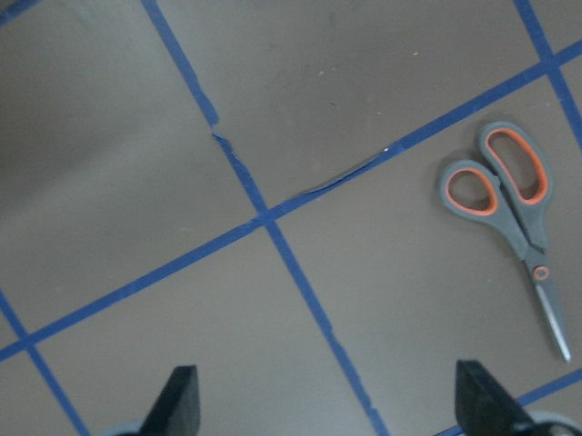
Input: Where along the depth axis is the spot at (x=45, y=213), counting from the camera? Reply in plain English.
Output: The spot at (x=45, y=213) sits about 34.0 cm away.
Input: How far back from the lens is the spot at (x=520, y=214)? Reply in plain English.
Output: The depth is 32.5 cm.
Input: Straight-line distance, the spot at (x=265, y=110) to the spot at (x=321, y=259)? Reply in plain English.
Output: I get 12.5 cm.
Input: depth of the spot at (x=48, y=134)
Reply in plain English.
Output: That's 33.0 cm.
